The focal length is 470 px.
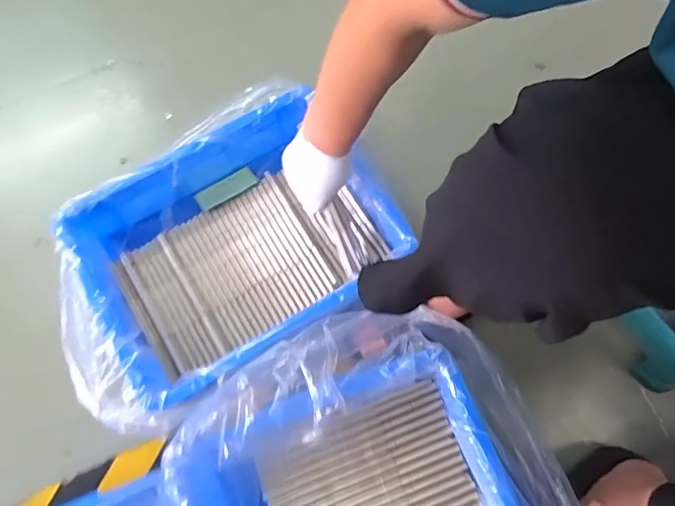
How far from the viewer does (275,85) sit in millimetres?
703

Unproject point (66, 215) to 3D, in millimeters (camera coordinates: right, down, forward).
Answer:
(-363, -50, 625)

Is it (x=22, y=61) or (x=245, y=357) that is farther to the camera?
(x=22, y=61)

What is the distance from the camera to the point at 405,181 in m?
0.822

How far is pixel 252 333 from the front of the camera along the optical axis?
0.655 meters

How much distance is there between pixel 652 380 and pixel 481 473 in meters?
0.392

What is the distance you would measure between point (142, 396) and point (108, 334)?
0.088m

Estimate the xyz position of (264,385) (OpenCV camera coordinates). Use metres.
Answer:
(-0.080, 0.145, 0.509)

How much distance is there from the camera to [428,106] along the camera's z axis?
737 mm

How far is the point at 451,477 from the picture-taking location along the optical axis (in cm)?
50.3

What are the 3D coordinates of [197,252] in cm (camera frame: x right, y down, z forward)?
(-20.6, -0.2, 68.8)

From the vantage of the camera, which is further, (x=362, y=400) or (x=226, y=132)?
(x=226, y=132)

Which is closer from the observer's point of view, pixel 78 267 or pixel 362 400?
pixel 362 400

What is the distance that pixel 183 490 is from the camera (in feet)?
1.473

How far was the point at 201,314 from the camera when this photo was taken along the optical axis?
662mm

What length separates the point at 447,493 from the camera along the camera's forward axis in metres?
0.498

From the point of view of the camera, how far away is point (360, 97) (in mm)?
442

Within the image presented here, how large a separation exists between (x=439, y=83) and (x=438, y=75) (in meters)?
0.014

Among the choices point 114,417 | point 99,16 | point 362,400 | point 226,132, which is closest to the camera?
point 362,400

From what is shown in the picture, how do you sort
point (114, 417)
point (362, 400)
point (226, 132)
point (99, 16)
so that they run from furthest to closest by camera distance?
point (99, 16) → point (226, 132) → point (114, 417) → point (362, 400)

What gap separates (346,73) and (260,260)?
1.113ft

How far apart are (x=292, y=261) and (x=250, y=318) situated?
101mm

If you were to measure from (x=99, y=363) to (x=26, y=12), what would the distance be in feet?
3.455
